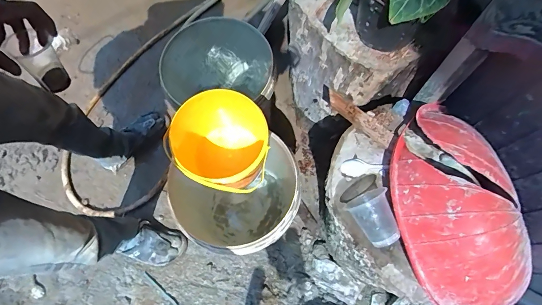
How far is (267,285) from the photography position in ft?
3.281

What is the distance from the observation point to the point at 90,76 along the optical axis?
50.15 inches

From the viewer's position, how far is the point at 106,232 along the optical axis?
0.817 metres

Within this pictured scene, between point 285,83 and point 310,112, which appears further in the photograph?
point 285,83

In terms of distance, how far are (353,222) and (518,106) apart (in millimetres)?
400

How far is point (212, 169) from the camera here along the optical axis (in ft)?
2.515

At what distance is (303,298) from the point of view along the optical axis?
974mm

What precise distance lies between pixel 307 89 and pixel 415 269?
53.4cm

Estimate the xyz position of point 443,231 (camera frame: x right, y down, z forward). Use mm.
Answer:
(304, 140, 568)

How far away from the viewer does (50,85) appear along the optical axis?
1.760 ft

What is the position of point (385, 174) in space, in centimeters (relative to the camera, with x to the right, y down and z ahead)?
(23.8, 4.5, 66.8)

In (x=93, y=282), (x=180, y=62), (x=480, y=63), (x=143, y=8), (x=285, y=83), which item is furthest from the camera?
(x=143, y=8)

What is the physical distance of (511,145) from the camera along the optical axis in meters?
0.704

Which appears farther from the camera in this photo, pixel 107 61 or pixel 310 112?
pixel 107 61

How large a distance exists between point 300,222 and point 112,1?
1308 mm

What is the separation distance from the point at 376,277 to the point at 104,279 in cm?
83.0

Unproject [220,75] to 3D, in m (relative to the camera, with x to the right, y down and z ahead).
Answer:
(-0.135, -0.206, 0.865)

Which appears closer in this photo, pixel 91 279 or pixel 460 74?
pixel 460 74

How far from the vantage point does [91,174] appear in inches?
45.33

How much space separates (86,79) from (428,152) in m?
1.247

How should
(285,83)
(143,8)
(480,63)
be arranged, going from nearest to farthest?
1. (480,63)
2. (285,83)
3. (143,8)

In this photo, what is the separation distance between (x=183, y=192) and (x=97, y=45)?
809mm

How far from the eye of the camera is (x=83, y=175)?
45.42 inches
